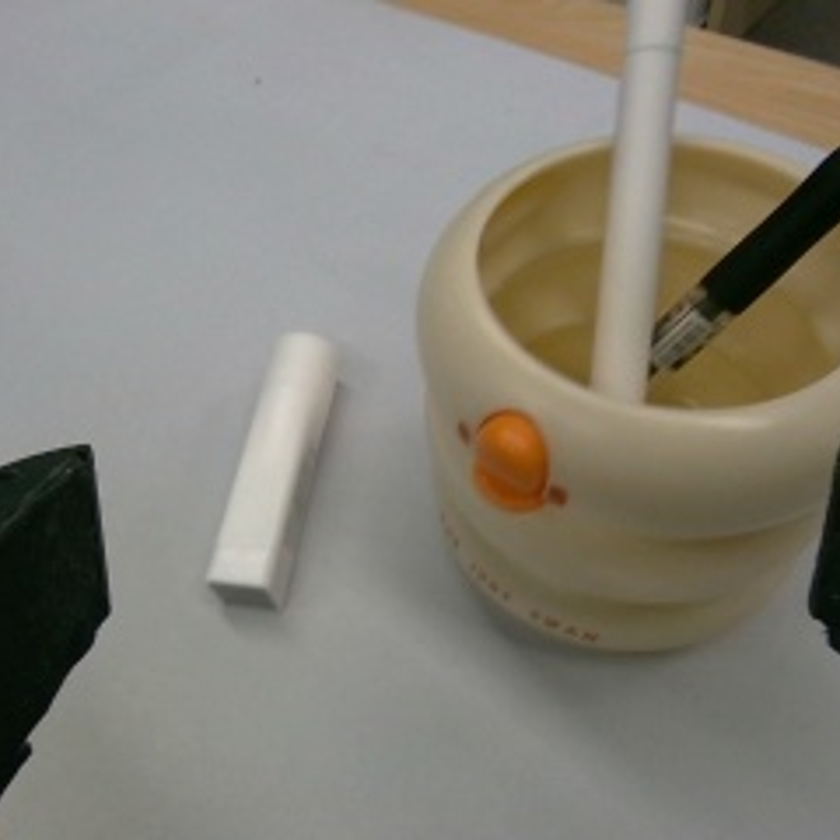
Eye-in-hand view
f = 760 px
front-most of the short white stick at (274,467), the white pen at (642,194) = white pen
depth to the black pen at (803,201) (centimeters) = 14
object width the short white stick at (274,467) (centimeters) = 2
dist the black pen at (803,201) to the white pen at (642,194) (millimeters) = 30
